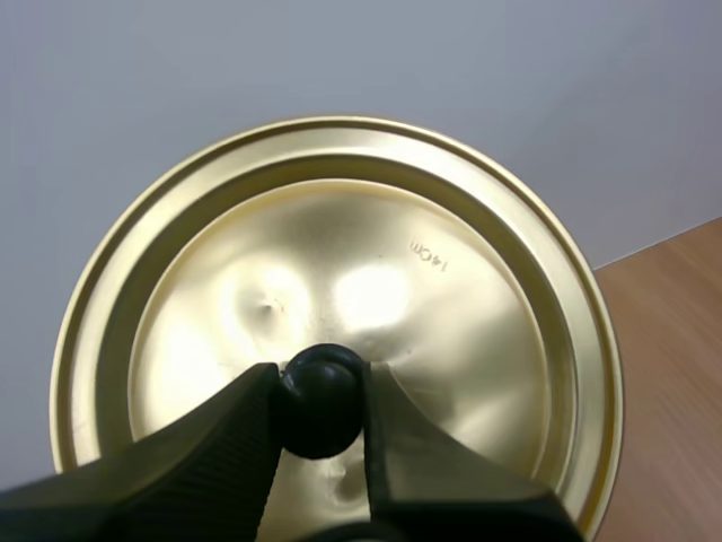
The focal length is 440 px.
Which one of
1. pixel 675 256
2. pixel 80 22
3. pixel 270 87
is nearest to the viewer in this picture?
pixel 80 22

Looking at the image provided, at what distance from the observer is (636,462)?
0.395m

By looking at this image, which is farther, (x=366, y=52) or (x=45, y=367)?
(x=45, y=367)

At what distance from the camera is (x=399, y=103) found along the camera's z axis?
271 millimetres

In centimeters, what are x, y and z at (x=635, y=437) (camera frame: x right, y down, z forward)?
(25.0, 15.7, 40.8)

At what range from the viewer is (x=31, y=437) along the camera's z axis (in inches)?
15.57

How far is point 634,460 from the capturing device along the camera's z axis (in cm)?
39.7

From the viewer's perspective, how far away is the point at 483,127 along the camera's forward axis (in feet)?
1.016

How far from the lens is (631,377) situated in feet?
1.455

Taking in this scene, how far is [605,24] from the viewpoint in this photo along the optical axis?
0.281m

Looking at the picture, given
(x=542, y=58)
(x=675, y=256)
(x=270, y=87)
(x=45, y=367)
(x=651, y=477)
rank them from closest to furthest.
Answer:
(x=270, y=87) < (x=542, y=58) < (x=45, y=367) < (x=651, y=477) < (x=675, y=256)

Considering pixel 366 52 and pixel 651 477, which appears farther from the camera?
pixel 651 477

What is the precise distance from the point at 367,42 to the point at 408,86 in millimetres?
40

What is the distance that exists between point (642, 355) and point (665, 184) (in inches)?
7.00

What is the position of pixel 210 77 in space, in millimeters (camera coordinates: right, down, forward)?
(-81, -99, 224)

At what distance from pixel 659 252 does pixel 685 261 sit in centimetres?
2.8

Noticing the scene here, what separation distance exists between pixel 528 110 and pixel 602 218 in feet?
0.659

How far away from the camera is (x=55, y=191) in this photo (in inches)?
9.34

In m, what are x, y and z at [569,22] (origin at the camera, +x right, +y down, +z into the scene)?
(0.124, -0.154, 0.270)

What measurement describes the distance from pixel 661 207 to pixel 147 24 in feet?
1.668

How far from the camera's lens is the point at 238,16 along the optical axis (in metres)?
0.207

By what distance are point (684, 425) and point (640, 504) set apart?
0.291 ft

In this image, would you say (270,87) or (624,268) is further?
(624,268)
